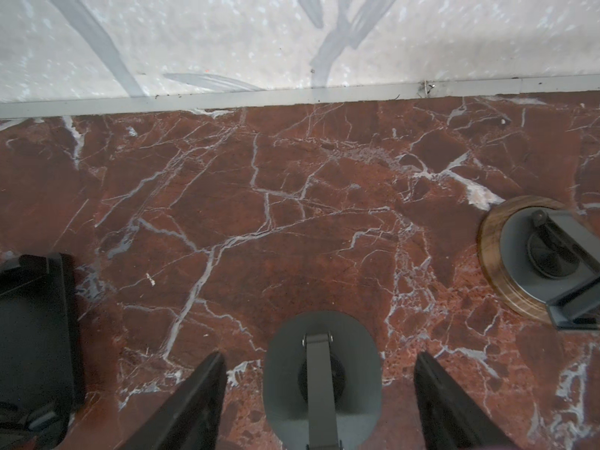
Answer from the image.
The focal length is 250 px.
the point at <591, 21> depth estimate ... 21 cm.
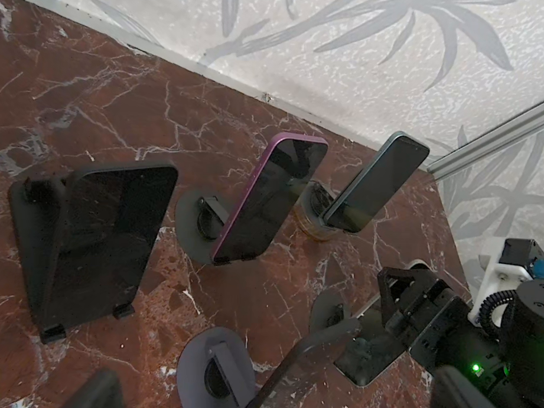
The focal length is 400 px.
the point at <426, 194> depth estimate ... 82 cm.
